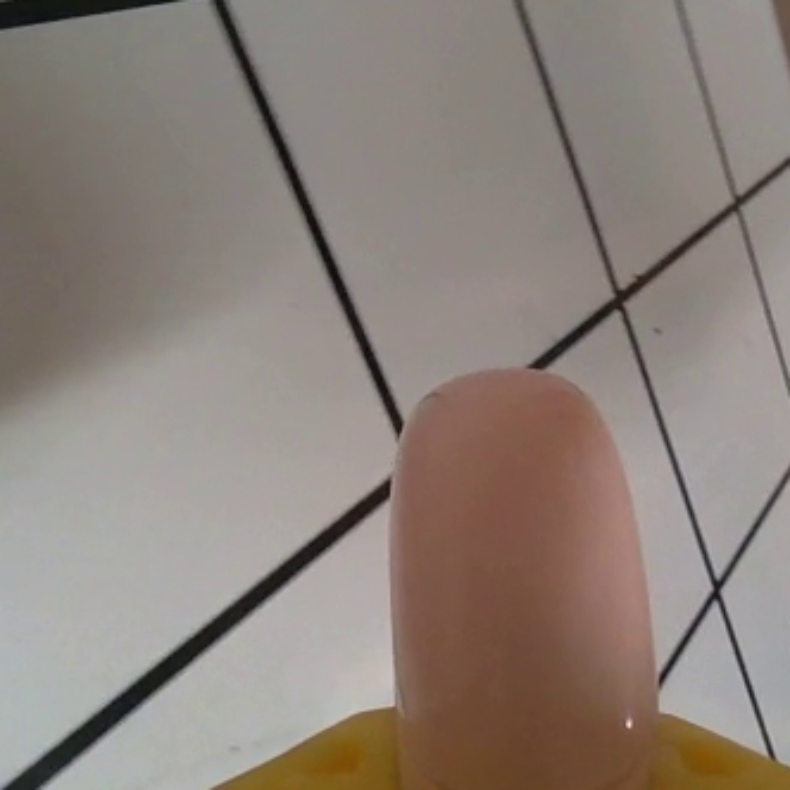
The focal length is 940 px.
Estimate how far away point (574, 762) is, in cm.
6.7
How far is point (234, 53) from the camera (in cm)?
17.3
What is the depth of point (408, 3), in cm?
21.3
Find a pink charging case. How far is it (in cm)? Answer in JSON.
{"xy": [519, 569], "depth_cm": 6.7}
